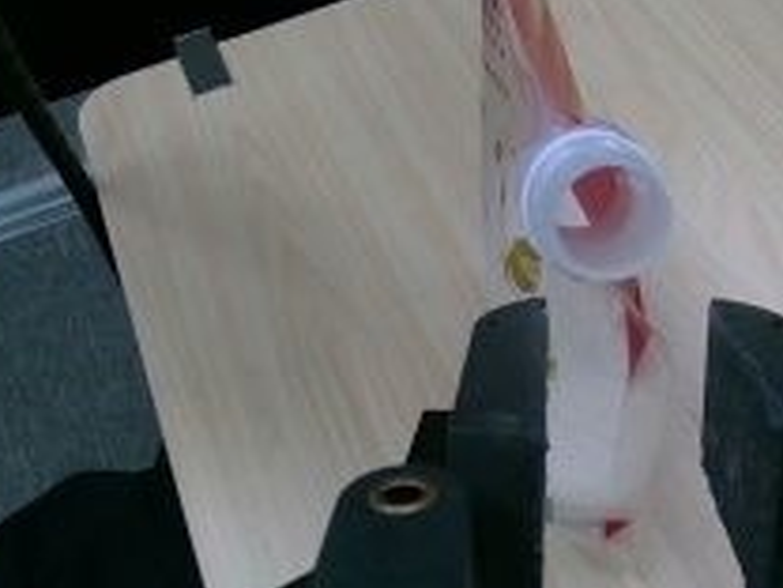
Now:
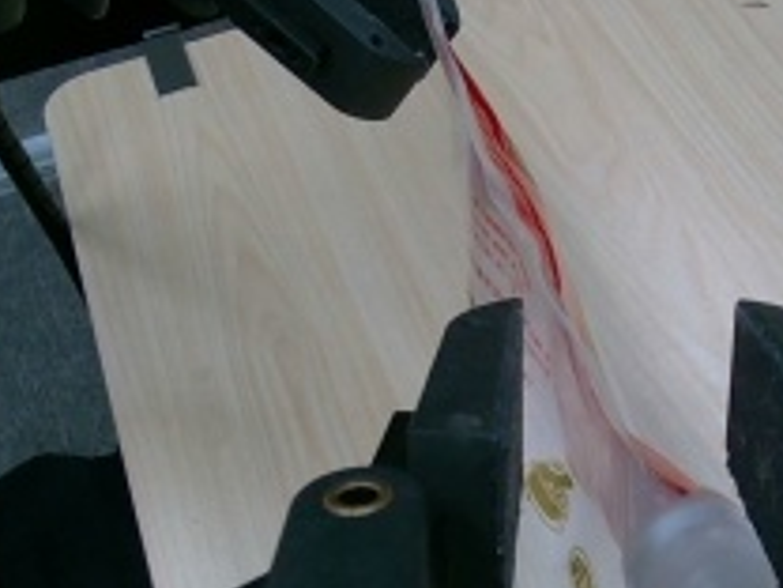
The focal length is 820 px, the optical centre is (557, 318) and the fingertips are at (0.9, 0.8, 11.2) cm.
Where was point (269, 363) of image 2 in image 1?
[320, 362]
